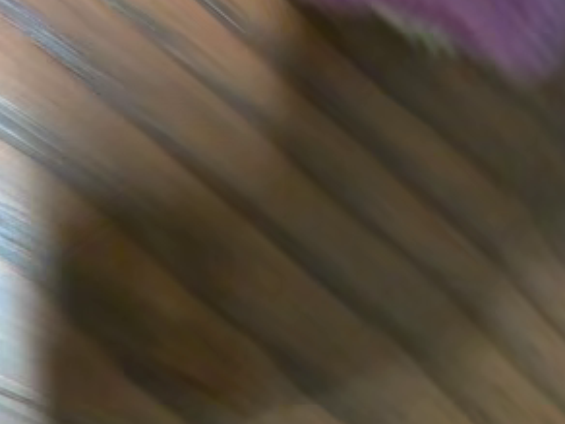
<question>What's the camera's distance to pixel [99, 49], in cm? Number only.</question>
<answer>8.9</answer>
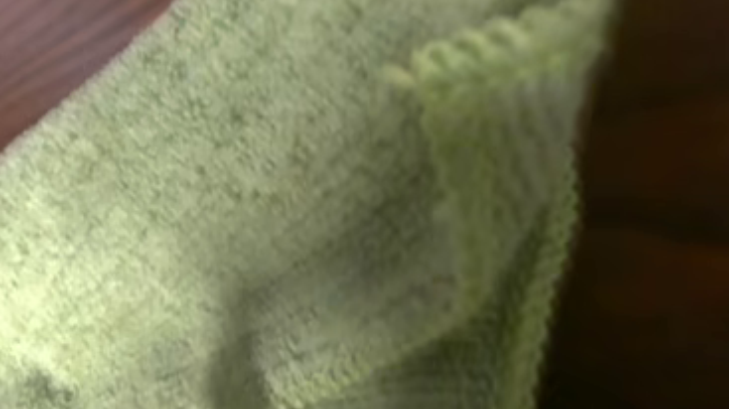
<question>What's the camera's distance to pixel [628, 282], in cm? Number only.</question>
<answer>9.1</answer>
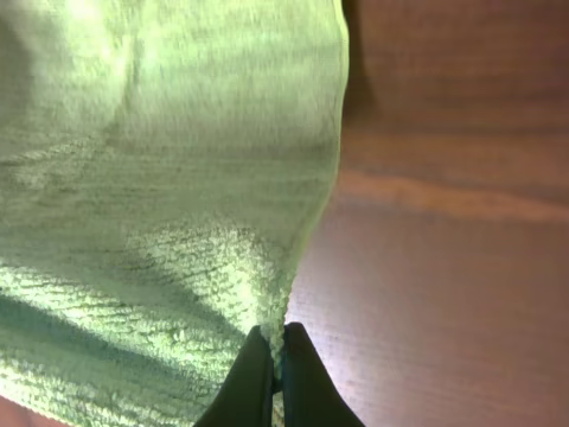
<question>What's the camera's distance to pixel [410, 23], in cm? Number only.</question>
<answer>21.0</answer>
